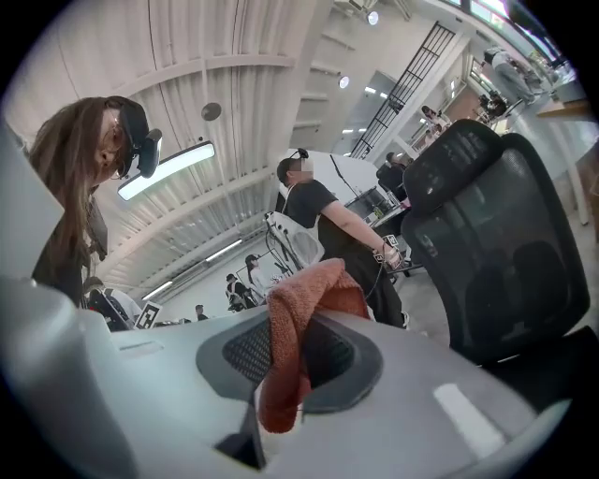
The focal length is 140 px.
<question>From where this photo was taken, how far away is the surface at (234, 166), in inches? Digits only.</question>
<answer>91.0</answer>
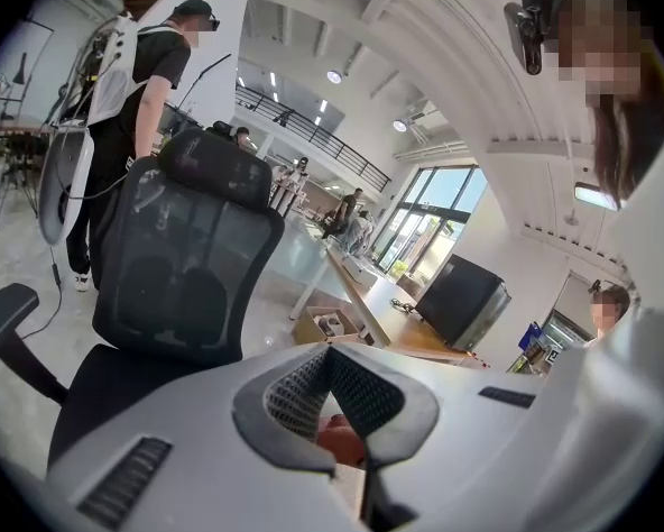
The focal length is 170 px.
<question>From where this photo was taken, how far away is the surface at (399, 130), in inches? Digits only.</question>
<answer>200.2</answer>
